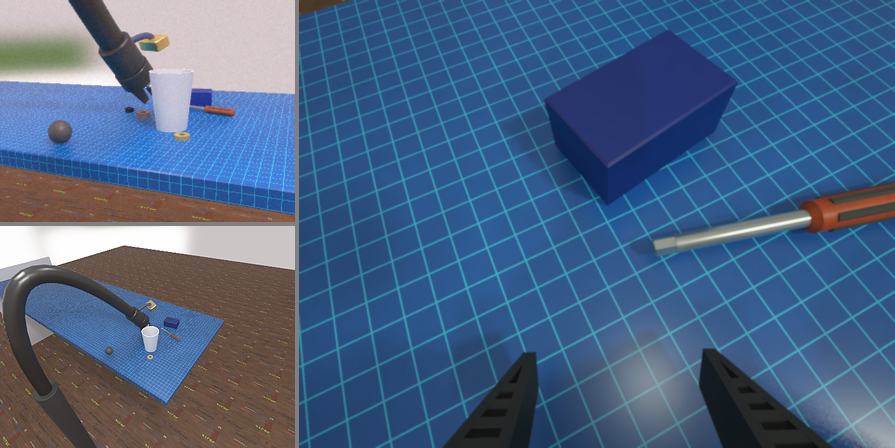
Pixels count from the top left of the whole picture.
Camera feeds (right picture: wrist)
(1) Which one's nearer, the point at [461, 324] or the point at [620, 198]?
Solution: the point at [461, 324]
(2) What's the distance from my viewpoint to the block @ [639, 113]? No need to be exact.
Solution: 14 cm
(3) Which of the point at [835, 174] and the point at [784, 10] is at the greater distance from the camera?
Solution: the point at [784, 10]
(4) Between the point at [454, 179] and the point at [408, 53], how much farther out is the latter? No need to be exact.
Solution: 4 cm
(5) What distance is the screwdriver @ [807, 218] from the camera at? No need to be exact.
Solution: 14 cm
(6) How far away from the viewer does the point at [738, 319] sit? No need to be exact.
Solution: 13 cm
